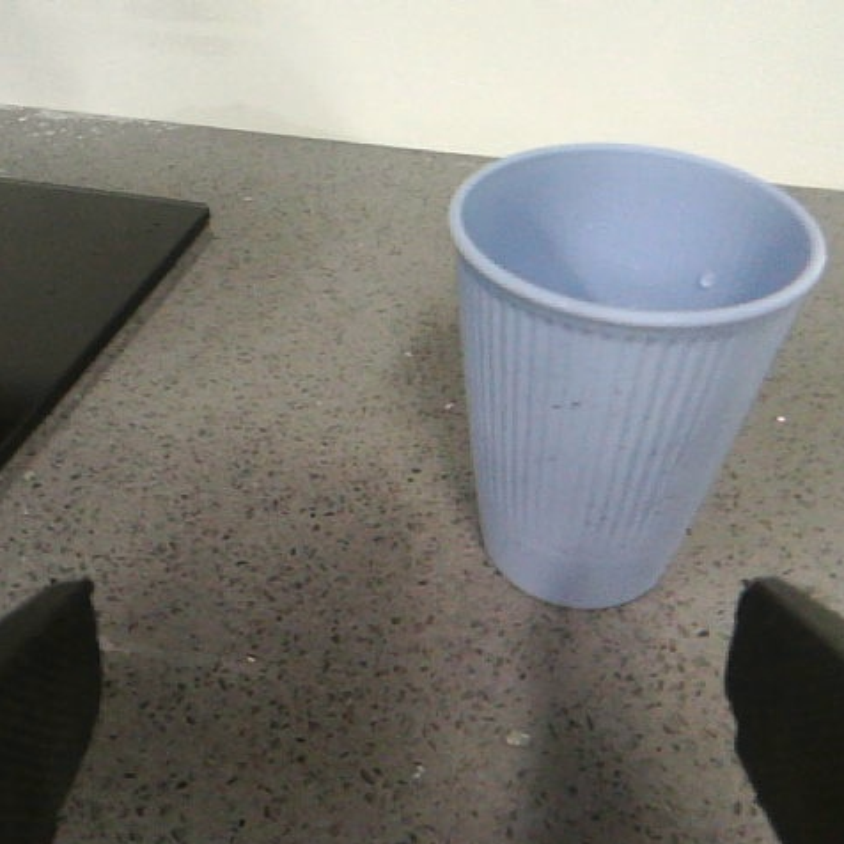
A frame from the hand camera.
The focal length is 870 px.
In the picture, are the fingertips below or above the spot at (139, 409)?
Below.

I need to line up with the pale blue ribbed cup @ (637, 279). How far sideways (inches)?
Right: 2.2 in.

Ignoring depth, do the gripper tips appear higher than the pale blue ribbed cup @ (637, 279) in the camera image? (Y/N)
N.

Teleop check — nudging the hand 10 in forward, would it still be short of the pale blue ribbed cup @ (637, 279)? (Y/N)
N.

